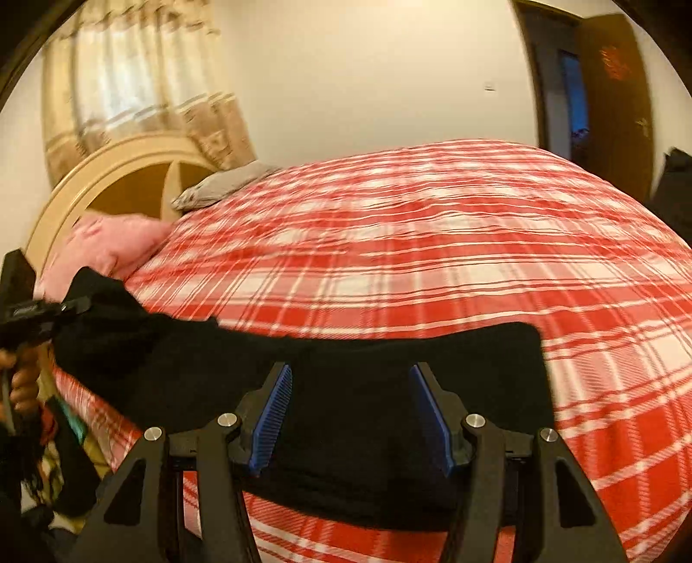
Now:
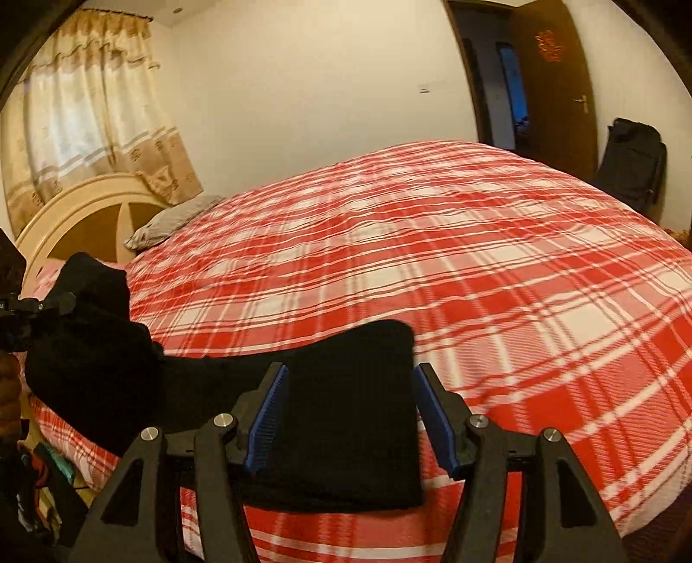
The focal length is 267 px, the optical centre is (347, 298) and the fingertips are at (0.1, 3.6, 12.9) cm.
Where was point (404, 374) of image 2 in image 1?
[532, 381]
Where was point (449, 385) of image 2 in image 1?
[573, 397]
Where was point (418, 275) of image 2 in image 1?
[521, 277]
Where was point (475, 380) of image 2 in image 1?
[596, 394]
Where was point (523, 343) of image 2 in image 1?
[628, 363]
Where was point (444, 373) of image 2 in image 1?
[567, 384]
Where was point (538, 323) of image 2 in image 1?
[637, 346]
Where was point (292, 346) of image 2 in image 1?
[388, 335]
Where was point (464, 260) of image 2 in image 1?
[561, 269]
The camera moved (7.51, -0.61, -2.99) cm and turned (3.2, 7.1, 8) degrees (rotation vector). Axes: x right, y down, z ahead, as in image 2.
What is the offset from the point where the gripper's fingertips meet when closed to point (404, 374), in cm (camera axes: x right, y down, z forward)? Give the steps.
Match in image 1: (532, 381)
Lens distortion: too large to triangulate
Depth by eye ≈ 17.8 cm
Right of the camera ≈ 3.9 cm
Down from the camera ≈ 5.3 cm
From the fingertips = (right, down, depth) - fingertips = (3.9, 5.3, 17.8) - (0.1, 3.6, 12.9) = (3.8, 1.7, 4.9) cm
Between the fingers? no
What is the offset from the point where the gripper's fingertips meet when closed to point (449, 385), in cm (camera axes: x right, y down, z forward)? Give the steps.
Match in image 1: (573, 397)
Lens distortion: too large to triangulate
Depth by eye ≈ 16.6 cm
Right of the camera ≈ 6.9 cm
Down from the camera ≈ 5.9 cm
From the fingertips = (right, down, depth) - fingertips = (6.9, 5.9, 16.6) - (0.1, 3.6, 12.9) = (6.8, 2.3, 3.7) cm
Between the fingers? no
